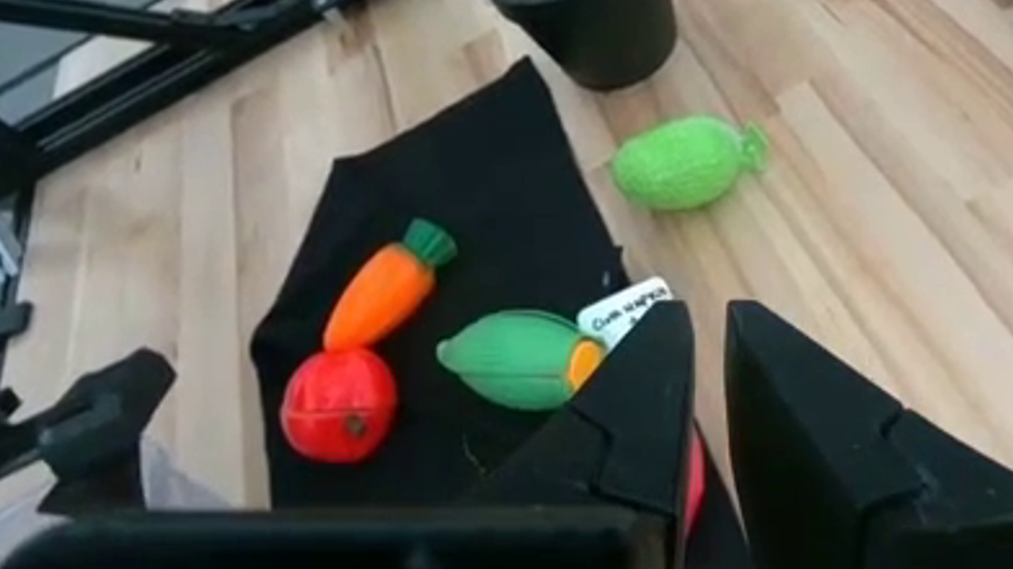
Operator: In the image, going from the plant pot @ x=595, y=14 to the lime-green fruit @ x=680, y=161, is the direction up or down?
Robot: Down
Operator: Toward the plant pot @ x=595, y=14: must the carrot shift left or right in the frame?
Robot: Right
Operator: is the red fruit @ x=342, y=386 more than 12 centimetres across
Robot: No
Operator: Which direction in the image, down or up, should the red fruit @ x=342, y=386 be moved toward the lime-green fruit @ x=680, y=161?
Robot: Up
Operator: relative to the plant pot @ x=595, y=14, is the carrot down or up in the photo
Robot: Down
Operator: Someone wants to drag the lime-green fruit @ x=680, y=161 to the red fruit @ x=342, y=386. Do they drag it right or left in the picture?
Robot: Left
